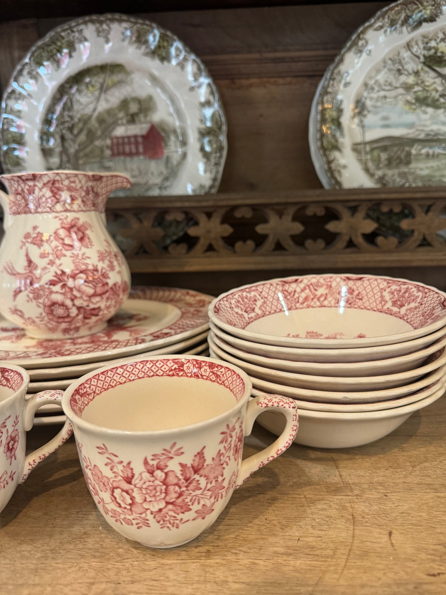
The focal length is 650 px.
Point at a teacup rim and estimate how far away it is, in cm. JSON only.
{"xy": [153, 432], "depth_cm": 27.6}
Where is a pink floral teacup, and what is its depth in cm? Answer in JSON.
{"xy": [175, 445], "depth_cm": 28.0}
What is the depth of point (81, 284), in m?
0.417
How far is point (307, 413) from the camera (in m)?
0.347
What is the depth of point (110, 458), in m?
0.286
